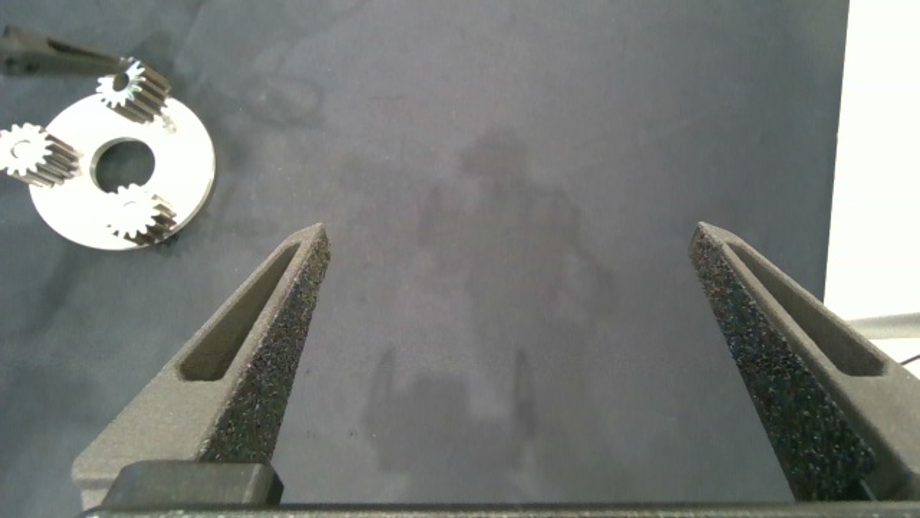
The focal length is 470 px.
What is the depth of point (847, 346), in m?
0.084
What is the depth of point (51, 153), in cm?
35.1
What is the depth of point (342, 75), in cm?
41.5
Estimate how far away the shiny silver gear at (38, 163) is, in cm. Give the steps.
Real span ≈ 4.5 cm
Edge pixels: (38, 125), (38, 186)
Span in the image = 186 - 125 = 61 px
Distance = focal length * real span / span in the image = 470 * 4.5 / 61 = 34.7 cm
